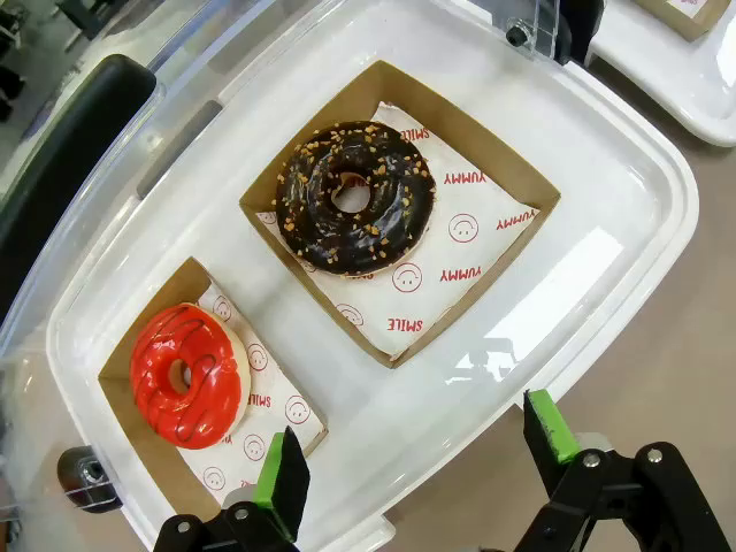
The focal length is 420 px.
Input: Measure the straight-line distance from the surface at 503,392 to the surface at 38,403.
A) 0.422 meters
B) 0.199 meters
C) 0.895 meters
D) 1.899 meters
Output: A
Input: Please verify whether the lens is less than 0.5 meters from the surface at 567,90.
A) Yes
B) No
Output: A
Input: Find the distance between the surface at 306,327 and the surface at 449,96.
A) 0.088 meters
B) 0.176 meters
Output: B
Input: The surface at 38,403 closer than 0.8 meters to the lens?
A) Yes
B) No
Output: A
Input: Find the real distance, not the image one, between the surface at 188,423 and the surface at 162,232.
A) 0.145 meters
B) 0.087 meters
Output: A
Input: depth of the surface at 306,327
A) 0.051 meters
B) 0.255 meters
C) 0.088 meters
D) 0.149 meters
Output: B
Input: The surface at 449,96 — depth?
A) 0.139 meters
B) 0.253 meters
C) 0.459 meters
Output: B
